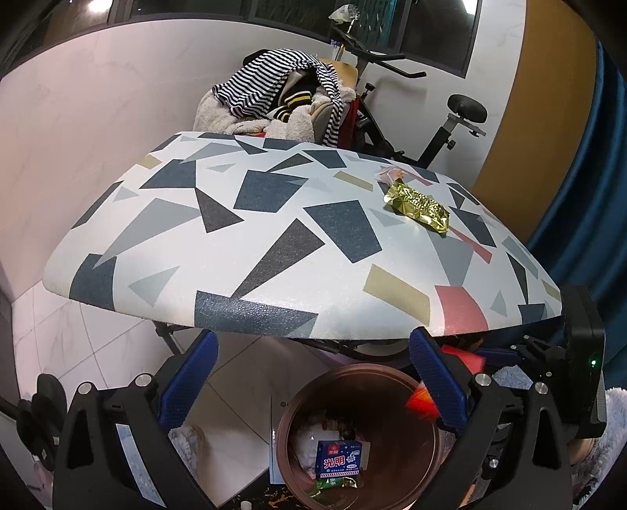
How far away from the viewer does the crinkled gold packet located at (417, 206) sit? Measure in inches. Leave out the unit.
15.7
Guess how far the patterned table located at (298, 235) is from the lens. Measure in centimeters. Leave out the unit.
30.9
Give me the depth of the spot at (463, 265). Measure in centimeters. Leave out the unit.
33.2
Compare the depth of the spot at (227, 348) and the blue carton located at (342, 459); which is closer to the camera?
blue carton located at (342, 459)
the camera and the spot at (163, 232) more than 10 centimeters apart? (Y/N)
Y
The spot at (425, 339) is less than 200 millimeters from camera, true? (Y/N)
Y
